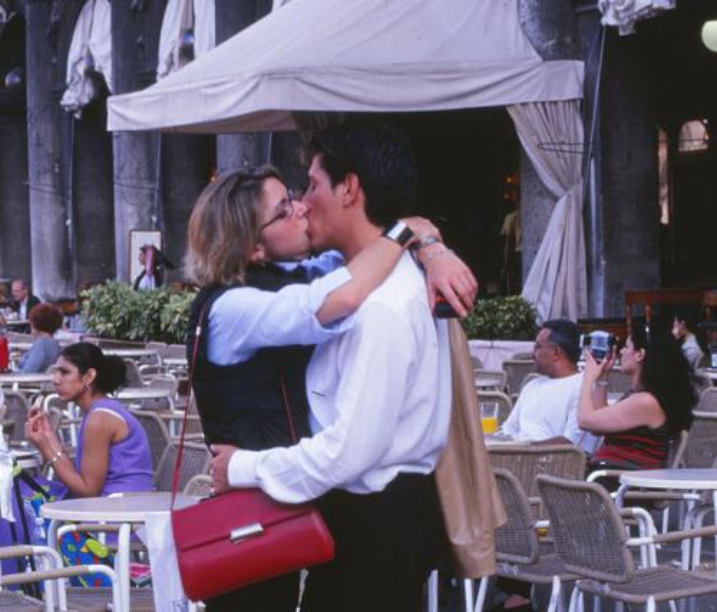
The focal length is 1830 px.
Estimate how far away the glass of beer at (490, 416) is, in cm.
969.5
